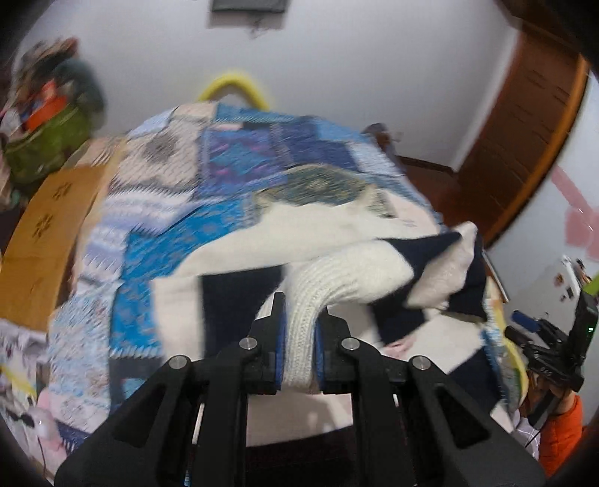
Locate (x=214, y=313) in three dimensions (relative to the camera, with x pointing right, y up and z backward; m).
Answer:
(-0.093, -0.077, -0.227)

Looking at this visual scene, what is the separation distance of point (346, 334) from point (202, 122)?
0.65m

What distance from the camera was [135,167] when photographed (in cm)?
42.0

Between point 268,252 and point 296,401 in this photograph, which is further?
point 268,252

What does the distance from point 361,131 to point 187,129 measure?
136.4 centimetres

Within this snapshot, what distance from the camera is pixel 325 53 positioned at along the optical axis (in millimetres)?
1019

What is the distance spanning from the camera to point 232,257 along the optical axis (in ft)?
0.88

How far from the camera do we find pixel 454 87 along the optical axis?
1233mm

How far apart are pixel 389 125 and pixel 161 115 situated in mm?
1567

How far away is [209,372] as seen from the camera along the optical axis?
0.07 m

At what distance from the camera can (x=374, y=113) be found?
4.628 feet

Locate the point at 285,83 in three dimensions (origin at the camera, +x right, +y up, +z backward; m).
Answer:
(-0.090, 0.945, -1.142)

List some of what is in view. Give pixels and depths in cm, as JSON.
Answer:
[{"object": "blue patchwork quilt", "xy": [232, 165], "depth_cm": 47.8}]

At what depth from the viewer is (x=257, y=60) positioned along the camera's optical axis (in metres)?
0.99

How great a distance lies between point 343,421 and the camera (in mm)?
153

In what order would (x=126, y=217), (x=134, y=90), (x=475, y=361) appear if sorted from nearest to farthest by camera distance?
(x=475, y=361)
(x=126, y=217)
(x=134, y=90)

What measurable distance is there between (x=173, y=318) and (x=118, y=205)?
0.31 meters

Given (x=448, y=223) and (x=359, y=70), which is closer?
(x=359, y=70)
